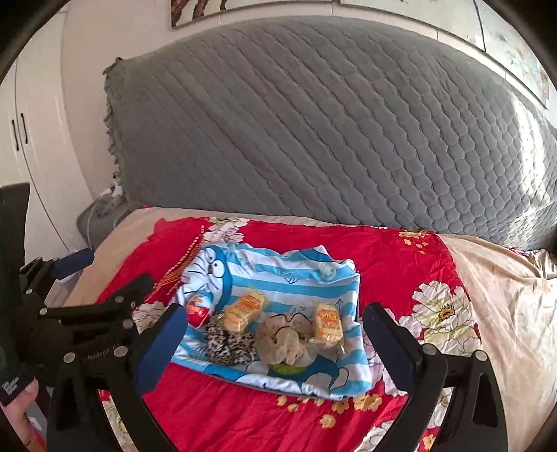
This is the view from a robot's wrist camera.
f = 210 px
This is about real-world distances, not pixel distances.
line length point [446, 259] to point [261, 176]	50.3 centimeters
real distance point [347, 81] to point [432, 143]	26.4 centimeters
depth to point [446, 259]	36.4 centimeters
closer to viewer point [148, 123] vs point [432, 143]	point [432, 143]
